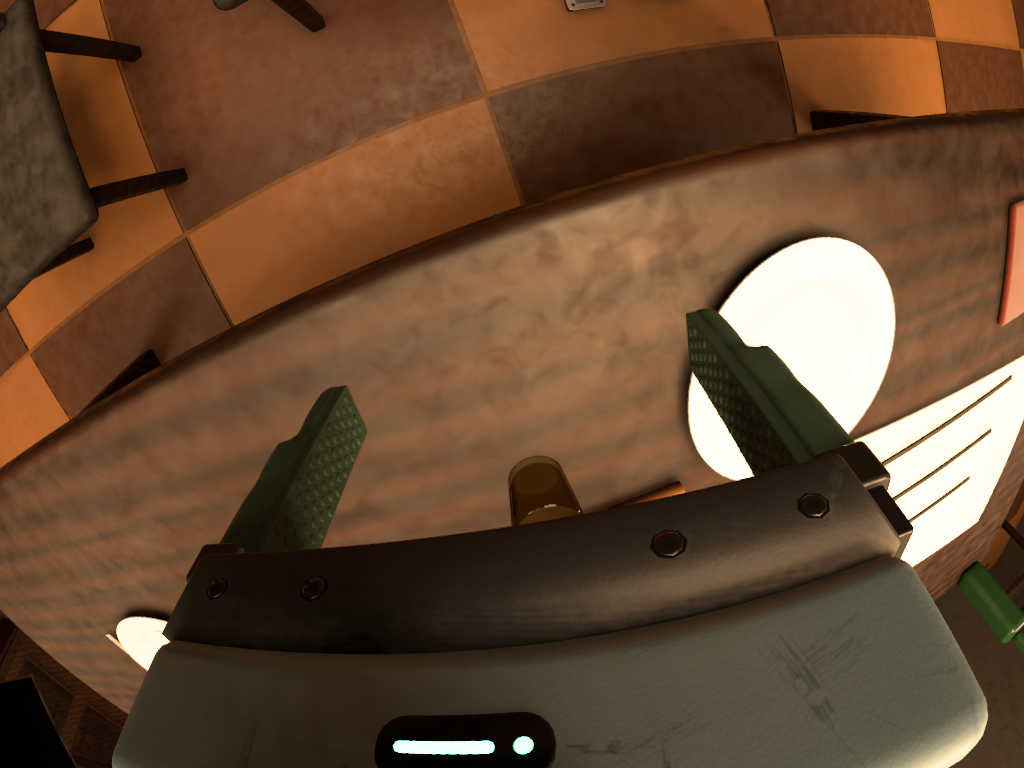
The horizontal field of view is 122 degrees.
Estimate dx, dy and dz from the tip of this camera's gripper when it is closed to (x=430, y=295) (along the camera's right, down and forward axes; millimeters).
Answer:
(-59, -60, 182)

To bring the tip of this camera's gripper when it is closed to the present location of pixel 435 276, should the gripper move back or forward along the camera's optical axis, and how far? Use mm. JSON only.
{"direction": "forward", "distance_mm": 176}

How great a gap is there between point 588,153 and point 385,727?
1131 millimetres

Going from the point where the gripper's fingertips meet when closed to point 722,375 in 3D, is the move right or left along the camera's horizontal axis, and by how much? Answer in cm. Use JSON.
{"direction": "right", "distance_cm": 5.3}

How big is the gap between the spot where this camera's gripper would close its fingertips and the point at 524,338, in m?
0.210

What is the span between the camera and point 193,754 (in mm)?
38

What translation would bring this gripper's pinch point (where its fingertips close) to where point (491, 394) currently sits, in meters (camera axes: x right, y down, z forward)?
(-0.017, 0.011, 0.227)

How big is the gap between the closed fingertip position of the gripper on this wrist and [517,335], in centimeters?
20.9

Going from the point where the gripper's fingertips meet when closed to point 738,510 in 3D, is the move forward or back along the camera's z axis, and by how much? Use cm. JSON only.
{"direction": "back", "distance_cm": 9.5}

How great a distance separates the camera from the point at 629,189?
318 mm

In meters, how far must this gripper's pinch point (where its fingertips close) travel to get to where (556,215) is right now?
0.205

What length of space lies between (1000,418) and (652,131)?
95.4cm

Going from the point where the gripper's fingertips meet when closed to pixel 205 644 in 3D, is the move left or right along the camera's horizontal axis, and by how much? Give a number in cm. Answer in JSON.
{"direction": "left", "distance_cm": 4.9}

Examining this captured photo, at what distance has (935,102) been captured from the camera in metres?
0.967

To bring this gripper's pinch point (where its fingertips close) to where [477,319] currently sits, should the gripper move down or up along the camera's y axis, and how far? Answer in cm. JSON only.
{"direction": "up", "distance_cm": 4.4}

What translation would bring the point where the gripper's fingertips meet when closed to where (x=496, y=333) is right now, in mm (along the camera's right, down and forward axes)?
(-13, -35, 203)

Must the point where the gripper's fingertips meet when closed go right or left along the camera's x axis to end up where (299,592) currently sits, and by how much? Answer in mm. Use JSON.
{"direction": "left", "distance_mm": 33}

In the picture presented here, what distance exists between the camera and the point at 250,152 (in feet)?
2.925

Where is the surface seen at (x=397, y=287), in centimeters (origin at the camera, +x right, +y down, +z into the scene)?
(-8.1, -6.8, 32.9)

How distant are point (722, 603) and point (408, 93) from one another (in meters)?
1.093
